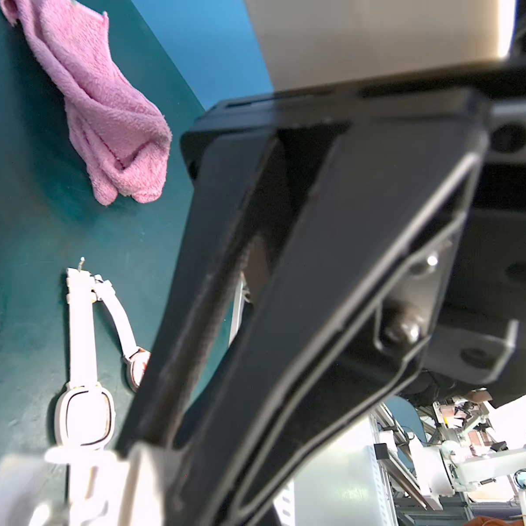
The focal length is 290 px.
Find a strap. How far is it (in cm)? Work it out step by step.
Pixel: (81, 298)
Endpoints: (81, 270), (83, 386)
Span in the image = √((83 − 81)² + (386 − 270)²) = 116 px
Real span ≈ 7.1 cm
Distance = focal length × real span ÷ span in the image = 290 × 7.1 ÷ 116 = 17.8 cm
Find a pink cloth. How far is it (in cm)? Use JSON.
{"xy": [119, 132], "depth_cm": 21.7}
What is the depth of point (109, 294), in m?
0.21
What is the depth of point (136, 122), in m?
0.21
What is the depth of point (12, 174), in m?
0.19
